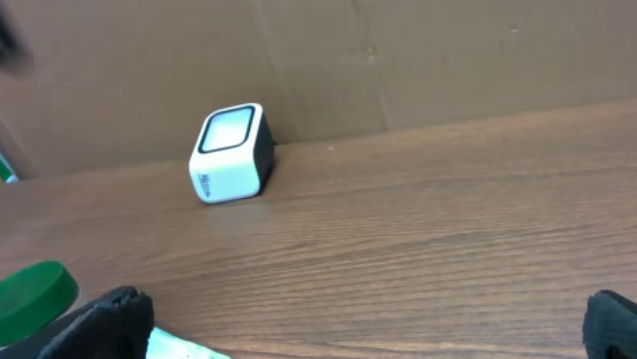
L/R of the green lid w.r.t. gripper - left
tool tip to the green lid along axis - 17.2 centimeters
